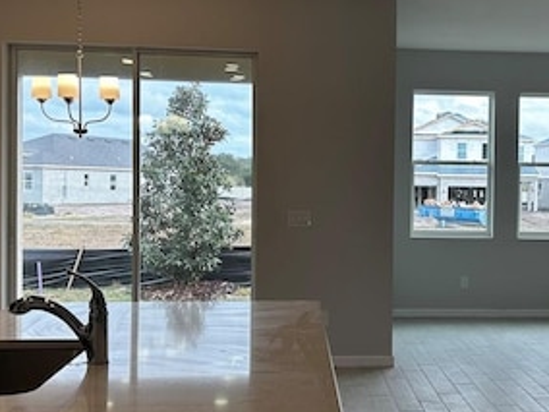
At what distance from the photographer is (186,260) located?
19.8ft

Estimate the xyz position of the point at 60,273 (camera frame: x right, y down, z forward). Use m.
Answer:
(-1.52, 0.49, 6.07)

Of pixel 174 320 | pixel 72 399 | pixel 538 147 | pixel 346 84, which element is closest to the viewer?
pixel 72 399

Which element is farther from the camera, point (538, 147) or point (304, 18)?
point (538, 147)

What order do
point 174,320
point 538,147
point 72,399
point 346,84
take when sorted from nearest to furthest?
point 72,399 < point 174,320 < point 346,84 < point 538,147

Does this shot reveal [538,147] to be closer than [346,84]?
No

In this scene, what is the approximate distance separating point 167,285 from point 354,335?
1430 millimetres

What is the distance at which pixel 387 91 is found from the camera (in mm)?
5861

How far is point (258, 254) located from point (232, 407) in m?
4.32

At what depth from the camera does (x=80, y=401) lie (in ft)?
5.56

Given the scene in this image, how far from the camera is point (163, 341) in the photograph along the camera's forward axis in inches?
91.2

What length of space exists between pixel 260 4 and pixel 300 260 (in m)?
1.88

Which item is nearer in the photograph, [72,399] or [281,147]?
[72,399]

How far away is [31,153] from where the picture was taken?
19.9 ft

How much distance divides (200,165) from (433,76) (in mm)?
3253

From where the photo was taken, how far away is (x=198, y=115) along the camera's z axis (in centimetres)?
598

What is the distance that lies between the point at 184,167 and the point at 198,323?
350cm

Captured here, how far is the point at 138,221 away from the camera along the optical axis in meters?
6.03

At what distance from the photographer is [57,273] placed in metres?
6.10

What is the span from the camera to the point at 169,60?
598 centimetres

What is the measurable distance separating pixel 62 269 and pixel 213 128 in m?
1.51

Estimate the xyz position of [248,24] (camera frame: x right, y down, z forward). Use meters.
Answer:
(-0.18, -1.32, 5.88)

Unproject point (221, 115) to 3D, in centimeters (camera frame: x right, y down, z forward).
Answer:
(-37, -67, 597)
